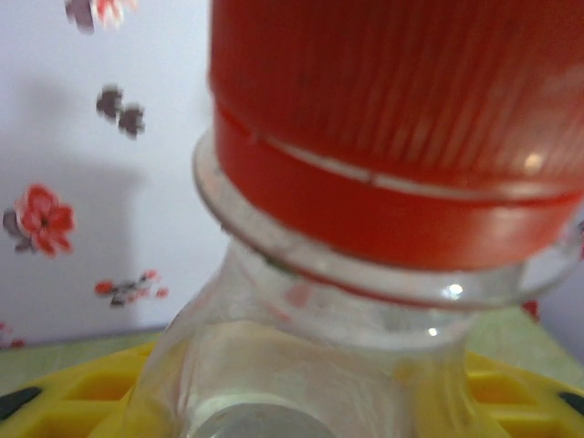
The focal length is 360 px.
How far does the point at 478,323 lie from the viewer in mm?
793

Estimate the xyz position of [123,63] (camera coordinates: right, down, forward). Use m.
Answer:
(-0.201, -0.186, 0.425)

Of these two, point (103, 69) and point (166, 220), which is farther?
point (166, 220)

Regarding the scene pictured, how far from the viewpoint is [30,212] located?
48.7cm

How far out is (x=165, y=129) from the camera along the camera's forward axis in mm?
481

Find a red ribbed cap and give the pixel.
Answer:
[392, 119]

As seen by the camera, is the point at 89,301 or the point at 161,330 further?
the point at 161,330

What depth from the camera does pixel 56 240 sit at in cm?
51.9

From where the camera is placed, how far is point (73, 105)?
43.3 cm

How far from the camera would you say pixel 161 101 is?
0.461 metres

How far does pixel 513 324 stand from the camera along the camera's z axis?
2.649ft

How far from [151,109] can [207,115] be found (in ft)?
0.237

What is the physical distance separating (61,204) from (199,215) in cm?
18.9

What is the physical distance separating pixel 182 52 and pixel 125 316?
455 millimetres

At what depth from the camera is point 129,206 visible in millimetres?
525

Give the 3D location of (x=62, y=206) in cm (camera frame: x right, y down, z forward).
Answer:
(-32.0, -1.7, 49.6)

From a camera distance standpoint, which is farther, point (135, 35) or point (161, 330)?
point (161, 330)

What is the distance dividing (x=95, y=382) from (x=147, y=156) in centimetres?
45.8
